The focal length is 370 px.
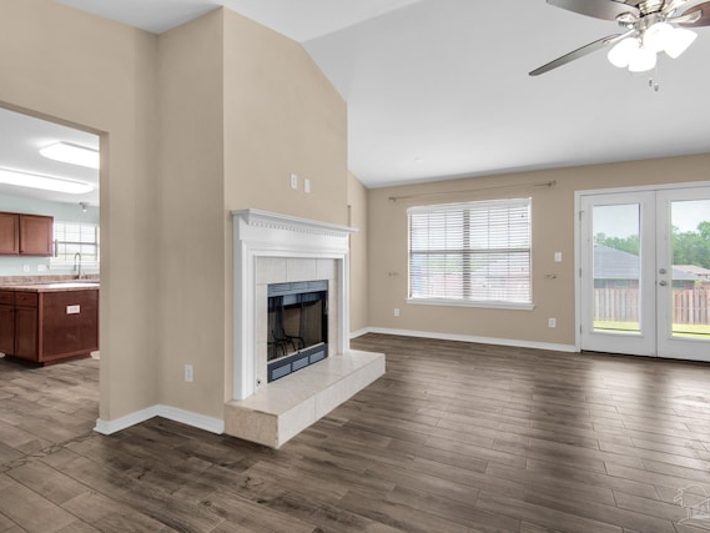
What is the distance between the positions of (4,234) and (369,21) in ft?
21.0

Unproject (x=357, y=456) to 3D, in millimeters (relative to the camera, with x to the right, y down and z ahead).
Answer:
(16, 1156, 2264)

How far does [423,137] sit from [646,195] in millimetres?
2875

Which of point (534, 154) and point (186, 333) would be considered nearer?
point (186, 333)

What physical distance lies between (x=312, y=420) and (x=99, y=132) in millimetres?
2517

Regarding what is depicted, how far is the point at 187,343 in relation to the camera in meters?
2.73

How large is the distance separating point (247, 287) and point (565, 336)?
4341mm

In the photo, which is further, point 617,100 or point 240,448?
point 617,100

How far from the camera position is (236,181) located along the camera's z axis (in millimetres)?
2674

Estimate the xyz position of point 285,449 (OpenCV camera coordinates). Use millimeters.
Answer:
(-440, 1156, 2342)

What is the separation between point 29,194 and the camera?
233 inches

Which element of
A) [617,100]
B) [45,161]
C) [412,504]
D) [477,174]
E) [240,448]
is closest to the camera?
[412,504]

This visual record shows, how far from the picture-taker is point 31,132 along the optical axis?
3.56 metres

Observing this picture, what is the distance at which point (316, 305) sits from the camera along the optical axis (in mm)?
3800

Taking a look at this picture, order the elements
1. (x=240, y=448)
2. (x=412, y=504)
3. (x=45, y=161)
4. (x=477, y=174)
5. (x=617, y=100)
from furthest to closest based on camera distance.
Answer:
(x=477, y=174) > (x=45, y=161) > (x=617, y=100) > (x=240, y=448) > (x=412, y=504)

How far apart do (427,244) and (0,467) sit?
203 inches

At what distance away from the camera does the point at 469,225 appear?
559 centimetres

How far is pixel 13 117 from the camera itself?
326 cm

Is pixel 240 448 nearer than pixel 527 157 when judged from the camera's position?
Yes

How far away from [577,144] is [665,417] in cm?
300

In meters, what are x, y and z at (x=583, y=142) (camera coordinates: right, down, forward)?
(2.65, -1.44, 4.31)

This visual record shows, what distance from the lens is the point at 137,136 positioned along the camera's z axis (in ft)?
9.01

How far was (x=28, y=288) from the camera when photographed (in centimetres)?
411
